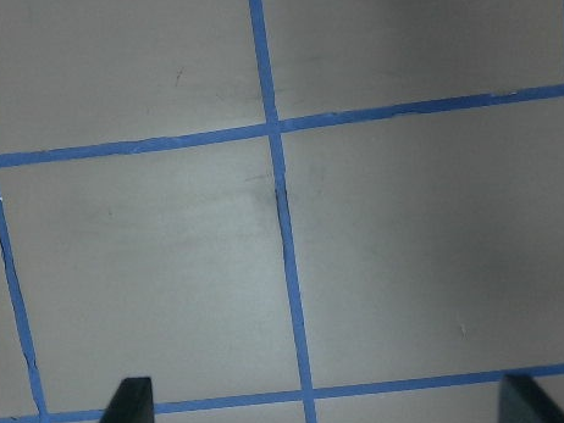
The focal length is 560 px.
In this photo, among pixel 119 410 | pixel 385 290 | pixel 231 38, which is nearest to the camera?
pixel 119 410

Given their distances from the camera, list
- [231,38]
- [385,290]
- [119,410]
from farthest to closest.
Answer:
[385,290] → [231,38] → [119,410]

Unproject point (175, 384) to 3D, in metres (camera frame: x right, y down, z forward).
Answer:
(-0.095, 0.154, 0.511)

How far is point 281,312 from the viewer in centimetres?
49.3

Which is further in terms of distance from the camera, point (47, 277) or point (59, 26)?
point (47, 277)

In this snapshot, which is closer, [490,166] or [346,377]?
[490,166]

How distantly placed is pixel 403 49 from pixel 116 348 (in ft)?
1.16

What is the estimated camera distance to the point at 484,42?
438mm

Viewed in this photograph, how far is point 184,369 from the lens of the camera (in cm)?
50.8

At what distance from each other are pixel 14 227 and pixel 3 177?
4.4 centimetres

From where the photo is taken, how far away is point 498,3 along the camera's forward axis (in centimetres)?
43.1

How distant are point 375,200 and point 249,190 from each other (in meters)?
0.10

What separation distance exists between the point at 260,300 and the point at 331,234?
84 millimetres

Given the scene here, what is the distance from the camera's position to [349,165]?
46.3 centimetres

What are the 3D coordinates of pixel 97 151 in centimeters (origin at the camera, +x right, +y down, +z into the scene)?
(-15.4, -5.0, 46.7)

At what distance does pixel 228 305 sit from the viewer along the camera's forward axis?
0.49 metres

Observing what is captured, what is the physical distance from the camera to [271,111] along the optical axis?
1.494ft

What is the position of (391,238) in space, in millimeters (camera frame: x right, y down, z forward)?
(92, 22, 475)

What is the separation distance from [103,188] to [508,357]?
37.6cm

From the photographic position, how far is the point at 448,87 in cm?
44.7

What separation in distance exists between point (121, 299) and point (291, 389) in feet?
0.56

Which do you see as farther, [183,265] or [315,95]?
[183,265]

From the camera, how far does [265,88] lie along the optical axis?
452mm
